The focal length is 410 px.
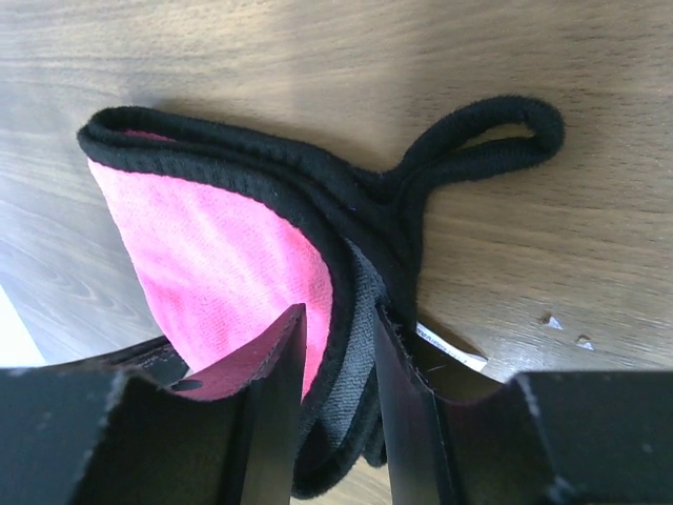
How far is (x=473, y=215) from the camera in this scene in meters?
0.13

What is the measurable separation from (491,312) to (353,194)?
0.200ft

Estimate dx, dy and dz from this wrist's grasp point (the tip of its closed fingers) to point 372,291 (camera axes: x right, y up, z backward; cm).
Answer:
(1.2, 0.5, 1.1)

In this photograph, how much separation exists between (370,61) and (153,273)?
0.474 feet

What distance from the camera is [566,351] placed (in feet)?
0.42

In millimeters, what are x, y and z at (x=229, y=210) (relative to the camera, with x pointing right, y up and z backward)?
(-41, 16, -151)

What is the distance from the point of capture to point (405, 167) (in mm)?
124

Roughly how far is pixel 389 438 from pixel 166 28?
0.17 metres

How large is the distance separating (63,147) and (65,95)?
0.04 meters

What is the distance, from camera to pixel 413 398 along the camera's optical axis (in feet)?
0.22

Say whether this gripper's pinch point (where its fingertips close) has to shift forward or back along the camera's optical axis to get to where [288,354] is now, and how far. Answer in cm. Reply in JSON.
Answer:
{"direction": "back", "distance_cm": 5.3}

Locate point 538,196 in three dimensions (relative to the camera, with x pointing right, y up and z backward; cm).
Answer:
(5.4, 1.6, -11.3)

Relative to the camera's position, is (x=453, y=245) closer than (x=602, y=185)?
No

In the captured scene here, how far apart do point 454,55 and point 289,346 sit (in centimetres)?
8.6

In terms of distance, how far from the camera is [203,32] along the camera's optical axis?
151mm

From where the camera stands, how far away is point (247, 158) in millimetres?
146

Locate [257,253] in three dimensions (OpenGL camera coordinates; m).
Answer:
(-0.032, 0.001, -0.155)

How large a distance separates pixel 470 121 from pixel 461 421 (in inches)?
3.26

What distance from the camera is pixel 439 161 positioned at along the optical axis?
118 mm

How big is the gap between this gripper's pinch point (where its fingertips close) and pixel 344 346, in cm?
1.7

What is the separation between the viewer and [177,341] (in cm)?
21.8

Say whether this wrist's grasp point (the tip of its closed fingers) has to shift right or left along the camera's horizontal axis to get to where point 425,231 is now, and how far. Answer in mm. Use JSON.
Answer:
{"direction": "right", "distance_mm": 29}

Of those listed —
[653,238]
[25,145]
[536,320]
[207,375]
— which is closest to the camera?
[207,375]

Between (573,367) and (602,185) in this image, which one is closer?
(602,185)

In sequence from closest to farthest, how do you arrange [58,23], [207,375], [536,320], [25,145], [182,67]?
[207,375], [536,320], [182,67], [58,23], [25,145]

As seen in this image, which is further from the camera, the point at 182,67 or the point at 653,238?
the point at 182,67

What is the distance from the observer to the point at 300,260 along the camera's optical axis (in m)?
0.14
